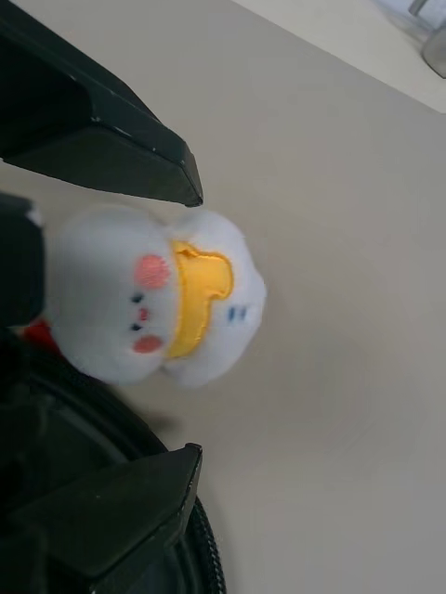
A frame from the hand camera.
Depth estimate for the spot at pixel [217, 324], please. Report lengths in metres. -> 0.114 m
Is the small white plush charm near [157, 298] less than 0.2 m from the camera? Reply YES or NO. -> YES
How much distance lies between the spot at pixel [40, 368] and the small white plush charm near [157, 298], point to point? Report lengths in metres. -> 0.044 m
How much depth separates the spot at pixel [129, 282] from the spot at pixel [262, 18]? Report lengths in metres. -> 0.251 m
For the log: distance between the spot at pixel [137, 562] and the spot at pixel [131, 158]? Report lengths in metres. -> 0.074 m
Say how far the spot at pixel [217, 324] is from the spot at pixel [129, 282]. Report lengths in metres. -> 0.031 m
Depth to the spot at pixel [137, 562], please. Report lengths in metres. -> 0.065 m
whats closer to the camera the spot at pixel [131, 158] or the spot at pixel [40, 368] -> The spot at pixel [131, 158]
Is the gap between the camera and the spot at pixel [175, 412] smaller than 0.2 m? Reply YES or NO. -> YES
